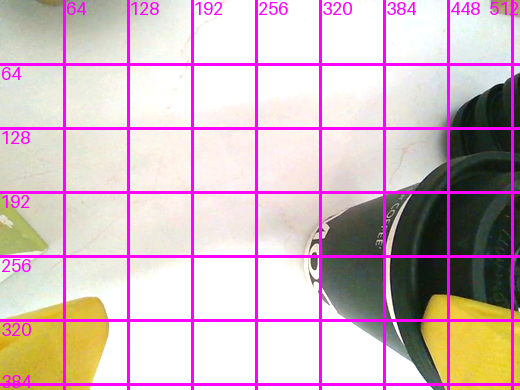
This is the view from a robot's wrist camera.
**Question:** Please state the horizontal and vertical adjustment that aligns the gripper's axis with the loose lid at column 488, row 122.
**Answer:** 0.15 m right, 0.03 m up.

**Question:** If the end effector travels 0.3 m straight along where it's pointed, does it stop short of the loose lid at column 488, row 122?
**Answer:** No.

